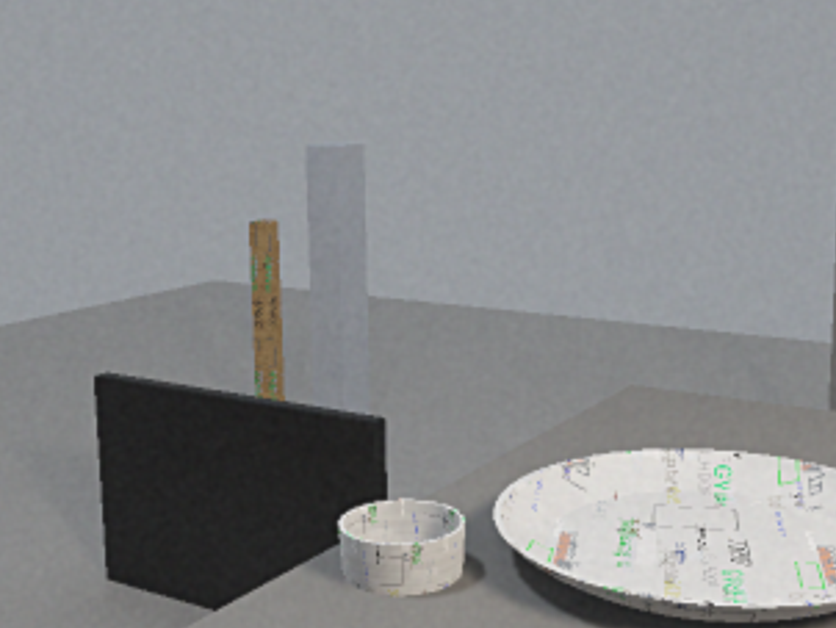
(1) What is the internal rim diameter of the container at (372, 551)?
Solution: 6.0 cm
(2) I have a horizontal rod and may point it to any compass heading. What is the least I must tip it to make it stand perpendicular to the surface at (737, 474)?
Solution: 55 degrees
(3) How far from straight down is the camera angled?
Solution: 79 degrees
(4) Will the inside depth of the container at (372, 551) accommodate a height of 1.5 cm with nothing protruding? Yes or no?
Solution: Yes
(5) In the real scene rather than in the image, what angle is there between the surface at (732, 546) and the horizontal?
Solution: 0 degrees
